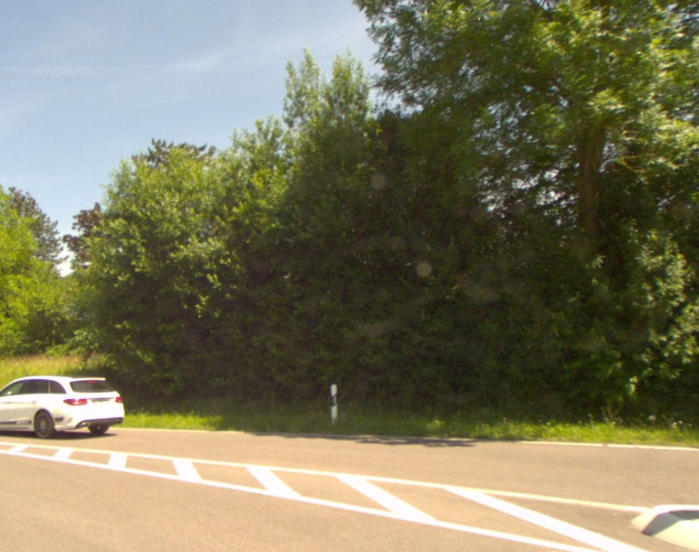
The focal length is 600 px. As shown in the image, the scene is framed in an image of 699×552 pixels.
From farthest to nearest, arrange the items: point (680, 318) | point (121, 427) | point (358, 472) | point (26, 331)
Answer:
point (26, 331) > point (680, 318) > point (121, 427) > point (358, 472)

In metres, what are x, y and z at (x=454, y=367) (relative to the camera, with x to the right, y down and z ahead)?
(2.47, 2.38, 16.20)

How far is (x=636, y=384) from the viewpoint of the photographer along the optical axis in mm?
13533

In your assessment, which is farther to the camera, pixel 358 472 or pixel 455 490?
pixel 358 472

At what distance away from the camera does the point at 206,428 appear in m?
14.8

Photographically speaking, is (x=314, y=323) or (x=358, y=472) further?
(x=314, y=323)

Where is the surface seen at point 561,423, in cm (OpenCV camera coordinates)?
(450, 333, 1446)

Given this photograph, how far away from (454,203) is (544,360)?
15.1 ft

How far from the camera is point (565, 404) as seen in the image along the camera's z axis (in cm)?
1459

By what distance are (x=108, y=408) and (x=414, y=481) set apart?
7.75 metres

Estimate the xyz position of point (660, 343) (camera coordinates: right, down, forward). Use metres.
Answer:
(5.78, 1.40, 13.26)

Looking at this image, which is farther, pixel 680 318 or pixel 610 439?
pixel 680 318

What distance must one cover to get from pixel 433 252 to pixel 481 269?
4.09 ft

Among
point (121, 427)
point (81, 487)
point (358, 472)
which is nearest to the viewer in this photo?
point (81, 487)

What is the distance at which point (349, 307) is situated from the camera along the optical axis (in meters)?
17.4

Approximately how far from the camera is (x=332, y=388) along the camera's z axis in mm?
17163

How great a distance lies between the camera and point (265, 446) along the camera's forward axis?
11847mm

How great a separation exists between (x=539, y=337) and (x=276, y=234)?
729cm

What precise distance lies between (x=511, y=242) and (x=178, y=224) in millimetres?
9038

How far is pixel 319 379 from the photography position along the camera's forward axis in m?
17.3

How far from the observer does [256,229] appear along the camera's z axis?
1719cm

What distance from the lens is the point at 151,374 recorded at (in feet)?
62.8

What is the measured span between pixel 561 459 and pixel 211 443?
655 cm
